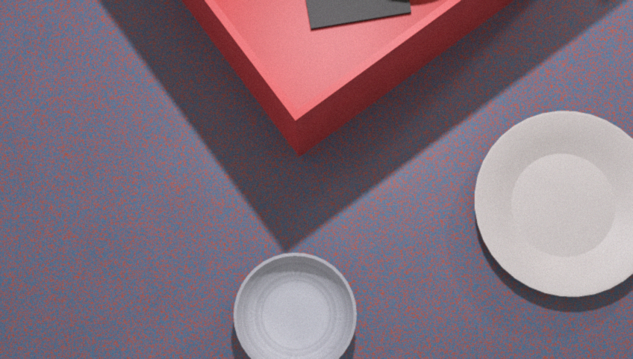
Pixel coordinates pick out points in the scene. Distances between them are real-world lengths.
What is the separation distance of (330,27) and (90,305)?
1.207ft

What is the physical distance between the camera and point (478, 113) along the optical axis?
0.982 metres

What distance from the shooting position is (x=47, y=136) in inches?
38.57

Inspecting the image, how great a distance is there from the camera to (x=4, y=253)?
96.1 cm

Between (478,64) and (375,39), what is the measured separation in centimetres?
10.8

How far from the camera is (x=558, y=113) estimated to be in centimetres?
95.9

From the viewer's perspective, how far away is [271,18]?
0.995m

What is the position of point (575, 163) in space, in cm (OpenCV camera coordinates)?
(25.9, -1.6, 97.0)

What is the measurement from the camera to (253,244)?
96.2 centimetres

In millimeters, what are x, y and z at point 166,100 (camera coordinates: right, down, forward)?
(-152, -80, 985)

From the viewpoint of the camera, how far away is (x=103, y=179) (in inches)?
38.30

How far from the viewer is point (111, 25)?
99.8cm

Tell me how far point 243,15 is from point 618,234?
1.429 ft

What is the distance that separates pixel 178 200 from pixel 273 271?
0.398ft
